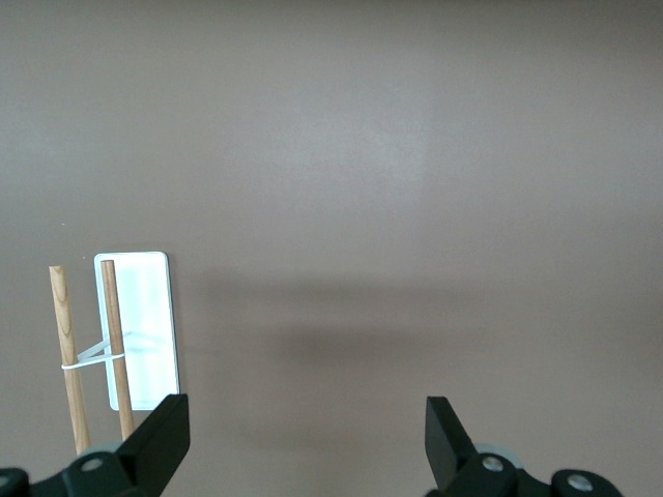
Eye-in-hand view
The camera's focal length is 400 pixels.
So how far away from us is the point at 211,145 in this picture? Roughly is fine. Approximately 551 mm.
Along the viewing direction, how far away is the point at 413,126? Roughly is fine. I'd say 535 mm.
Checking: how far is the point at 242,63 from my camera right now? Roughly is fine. Its depth is about 537 mm.
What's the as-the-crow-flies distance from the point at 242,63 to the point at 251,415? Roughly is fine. About 499 mm, straight-line.
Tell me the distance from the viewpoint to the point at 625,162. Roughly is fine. It's about 526 mm away.
